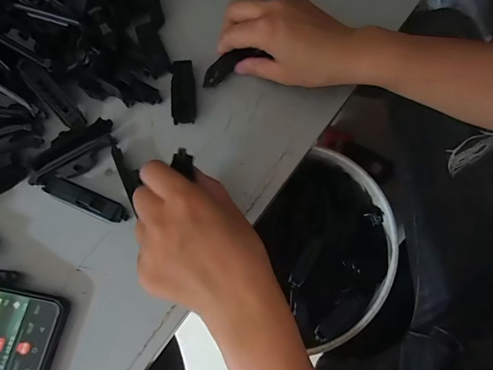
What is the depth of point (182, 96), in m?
0.343
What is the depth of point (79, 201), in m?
0.308
